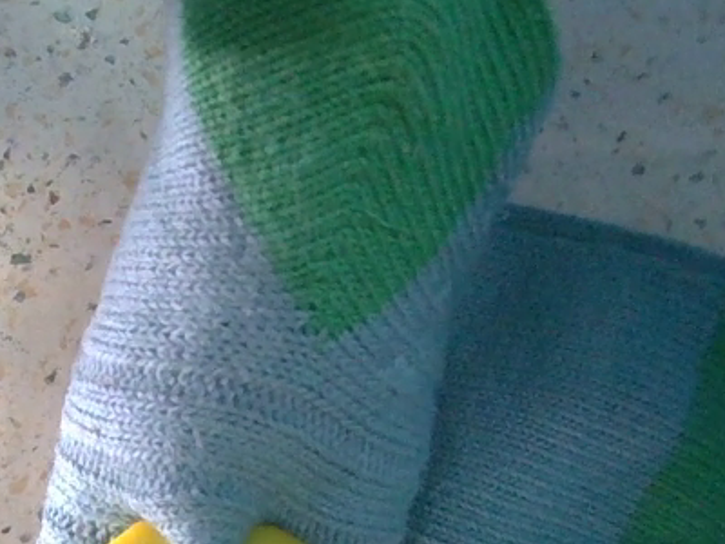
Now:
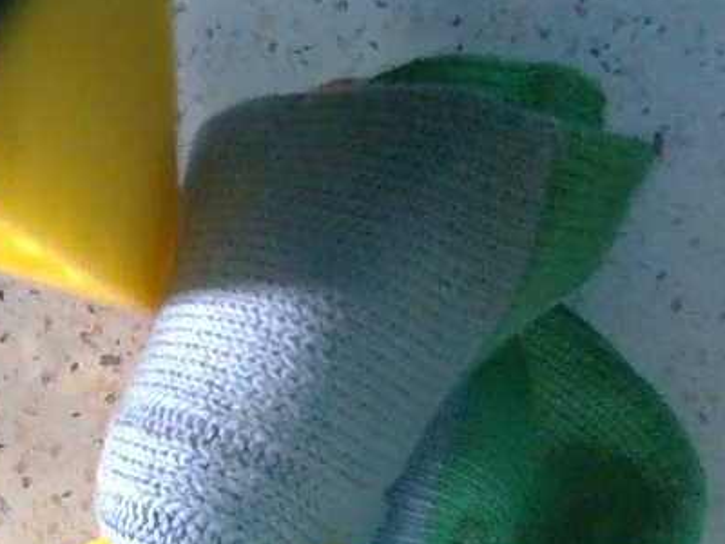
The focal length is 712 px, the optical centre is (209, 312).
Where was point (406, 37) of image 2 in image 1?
out of view
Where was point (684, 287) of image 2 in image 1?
[647, 149]
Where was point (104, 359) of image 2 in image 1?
[14, 258]
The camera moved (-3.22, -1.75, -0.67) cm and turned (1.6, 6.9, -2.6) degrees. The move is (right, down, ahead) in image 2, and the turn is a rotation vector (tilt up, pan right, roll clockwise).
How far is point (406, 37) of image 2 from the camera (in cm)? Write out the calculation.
In image 1: out of view, so can't triangulate
Depth ≈ 15.7 cm
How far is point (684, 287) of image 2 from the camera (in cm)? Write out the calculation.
In image 1: (647, 149)
Lens distortion: small
Corrected for the turn = (647, 149) rotated by (-1.6, -6.9, 2.6) degrees = (540, 196)
Shift in x = 540 − 684 = -144 px
Pixels from centre = 540 − 209 = 331 px
Depth = (focal length × move right − pixels from centre × move ahead) ÷ shift = (712 × (-3.22) − 331 × (-0.67)) ÷ (-144) = (-2292.64 − (-221.77)) ÷ (-144) = -2070.87 ÷ (-144) = 14.4 cm
